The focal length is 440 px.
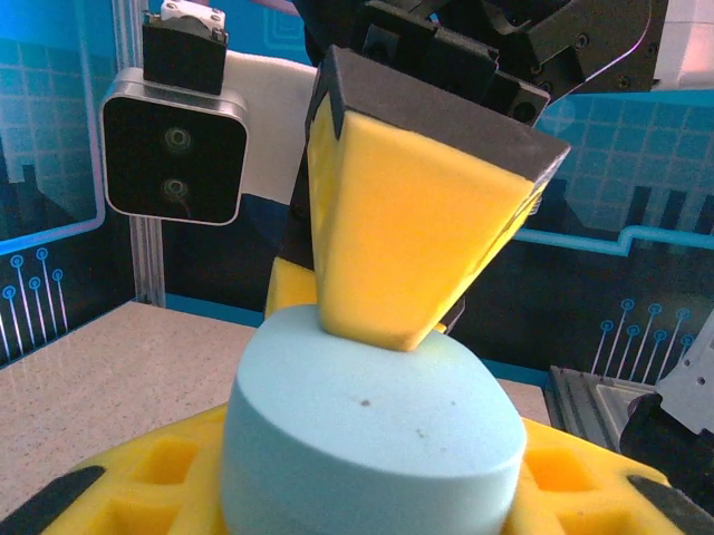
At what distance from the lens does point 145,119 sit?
126mm

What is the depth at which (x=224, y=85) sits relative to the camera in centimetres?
13.6

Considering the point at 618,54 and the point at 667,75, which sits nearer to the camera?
the point at 618,54

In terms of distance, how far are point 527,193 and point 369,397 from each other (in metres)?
0.040

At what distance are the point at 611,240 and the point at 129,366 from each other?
0.693m

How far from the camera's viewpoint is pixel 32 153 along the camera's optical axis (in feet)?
1.898

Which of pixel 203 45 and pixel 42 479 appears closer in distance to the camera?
pixel 203 45

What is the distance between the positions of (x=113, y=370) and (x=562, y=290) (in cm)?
64.6

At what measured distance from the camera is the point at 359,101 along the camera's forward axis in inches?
2.90

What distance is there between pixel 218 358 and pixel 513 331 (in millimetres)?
453

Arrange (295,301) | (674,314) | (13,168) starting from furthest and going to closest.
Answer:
(674,314), (13,168), (295,301)

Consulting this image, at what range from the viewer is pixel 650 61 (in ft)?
0.624

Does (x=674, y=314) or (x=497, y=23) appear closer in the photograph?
(x=497, y=23)

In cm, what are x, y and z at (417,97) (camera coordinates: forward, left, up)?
(8.5, -1.2, 3.3)

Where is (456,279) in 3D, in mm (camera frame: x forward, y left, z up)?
(70, -16, -2)

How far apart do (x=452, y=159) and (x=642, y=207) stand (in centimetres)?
64.2

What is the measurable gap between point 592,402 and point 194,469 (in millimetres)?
663

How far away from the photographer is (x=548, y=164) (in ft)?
0.259

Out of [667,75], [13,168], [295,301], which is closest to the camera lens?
[295,301]

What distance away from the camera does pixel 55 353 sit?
0.600 metres

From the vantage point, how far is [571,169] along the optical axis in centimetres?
59.5

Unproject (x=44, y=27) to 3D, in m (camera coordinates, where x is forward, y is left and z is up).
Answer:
(0.565, 0.411, 0.315)

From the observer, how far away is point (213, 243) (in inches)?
30.72
